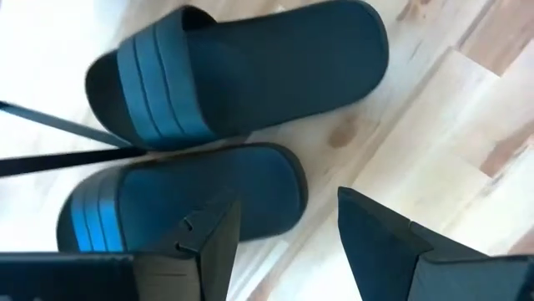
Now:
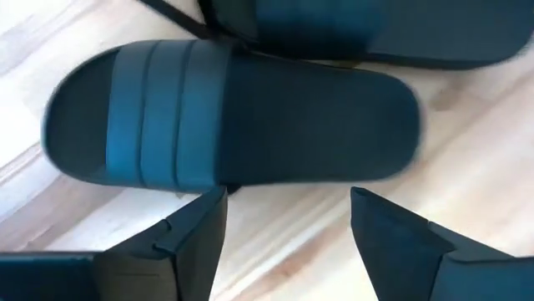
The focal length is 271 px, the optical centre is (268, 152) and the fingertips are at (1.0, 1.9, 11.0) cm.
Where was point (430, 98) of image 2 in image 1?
[327, 138]
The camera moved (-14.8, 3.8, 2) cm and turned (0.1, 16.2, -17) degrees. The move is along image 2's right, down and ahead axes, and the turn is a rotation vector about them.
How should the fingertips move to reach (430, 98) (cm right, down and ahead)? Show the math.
In image 1: (327, 138)
Lens distortion: small
Corrected for the turn = (327, 138) rotated by (-0.1, -16.2, 17) degrees = (252, 145)
Disparity in x = 252 − 430 = -178 px
Pixels from centre = 252 − 268 = -16 px
Depth = (focal length × move right − pixels from centre × move ahead) / disparity = (271 × (-14.8) − (-16) × 2) / (-178) = (-4010.8 − (-32)) / (-178) = -3978.8 / (-178) = 22.4 cm
Right of the camera = (x − centre x) × depth / focal length = (430 − 268) × 22.4 / 271 = 13.4 cm
Down from the camera = (y − centre y) × depth / focal length = (98 − 152) × 22.4 / 271 = -4.5 cm
From the fingertips = (right, down, depth) − fingertips = (13.4, -4.5, 22.4) − (1.0, 1.9, 11.0) = (12.4, -6.4, 11.4) cm
Is that point where the fingertips would close? no
